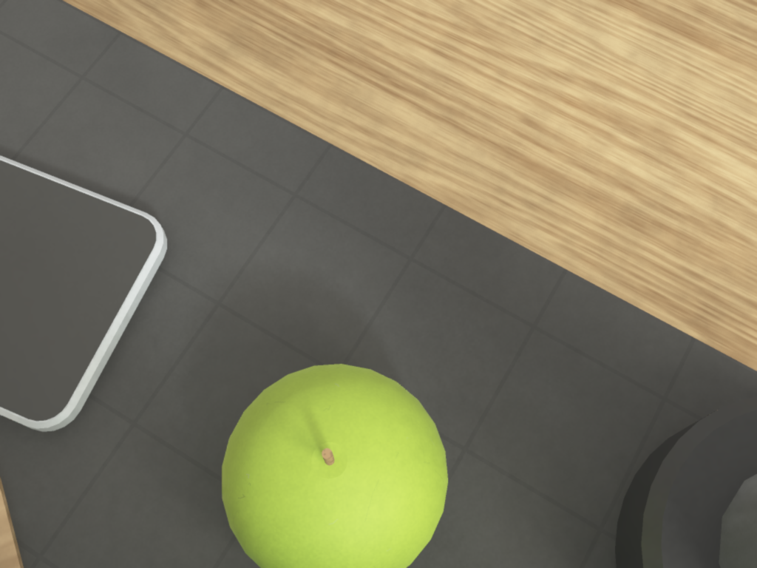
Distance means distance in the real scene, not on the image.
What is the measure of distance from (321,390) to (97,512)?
0.092 metres

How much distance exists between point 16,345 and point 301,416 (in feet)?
0.359

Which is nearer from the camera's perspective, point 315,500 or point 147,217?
point 315,500

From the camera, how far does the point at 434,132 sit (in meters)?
1.074

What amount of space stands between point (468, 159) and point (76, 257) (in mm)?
825

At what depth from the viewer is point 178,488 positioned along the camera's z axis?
0.857 ft

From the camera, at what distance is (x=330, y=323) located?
0.280 metres

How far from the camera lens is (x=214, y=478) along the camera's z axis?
262mm

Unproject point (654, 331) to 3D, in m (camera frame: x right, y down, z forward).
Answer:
(0.091, 0.016, 0.279)

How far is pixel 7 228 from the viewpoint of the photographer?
0.280 metres

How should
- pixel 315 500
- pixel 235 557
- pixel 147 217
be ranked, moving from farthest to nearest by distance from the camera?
1. pixel 147 217
2. pixel 235 557
3. pixel 315 500

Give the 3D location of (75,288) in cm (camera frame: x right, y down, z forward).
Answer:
(-9.8, 0.2, 27.3)

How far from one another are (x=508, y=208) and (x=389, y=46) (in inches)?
10.90

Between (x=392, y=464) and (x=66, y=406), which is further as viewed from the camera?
(x=66, y=406)

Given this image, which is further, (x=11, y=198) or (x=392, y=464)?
(x=11, y=198)

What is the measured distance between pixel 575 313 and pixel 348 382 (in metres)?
0.095

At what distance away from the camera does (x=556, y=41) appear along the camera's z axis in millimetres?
1122

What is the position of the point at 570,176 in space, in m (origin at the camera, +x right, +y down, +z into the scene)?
(0.238, -0.134, 1.051)

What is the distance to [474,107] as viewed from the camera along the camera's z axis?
1086 millimetres

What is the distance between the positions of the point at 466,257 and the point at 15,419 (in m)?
0.153

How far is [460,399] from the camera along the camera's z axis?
0.271 m

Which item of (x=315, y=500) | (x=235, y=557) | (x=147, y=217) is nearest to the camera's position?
(x=315, y=500)

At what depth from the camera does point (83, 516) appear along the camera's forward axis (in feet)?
0.848
